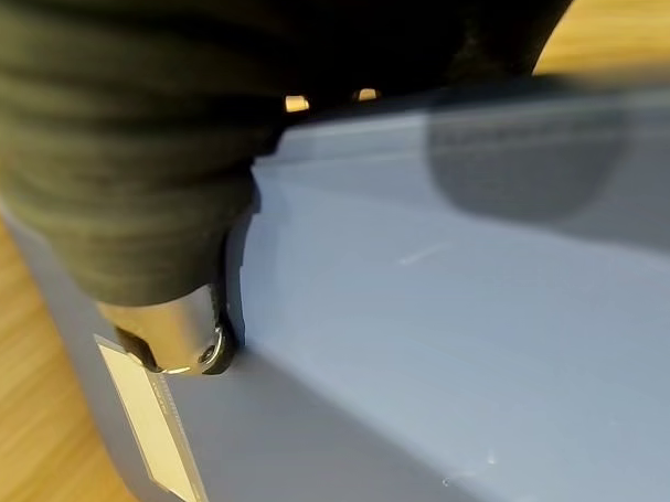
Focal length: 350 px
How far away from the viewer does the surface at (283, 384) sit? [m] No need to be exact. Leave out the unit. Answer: 0.10
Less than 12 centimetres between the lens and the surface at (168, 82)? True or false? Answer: True
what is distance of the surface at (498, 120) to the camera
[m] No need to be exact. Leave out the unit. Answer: 0.06
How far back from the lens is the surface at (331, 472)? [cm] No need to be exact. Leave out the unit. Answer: 11
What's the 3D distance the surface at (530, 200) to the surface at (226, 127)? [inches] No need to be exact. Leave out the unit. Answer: 2
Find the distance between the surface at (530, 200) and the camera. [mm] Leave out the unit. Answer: 58
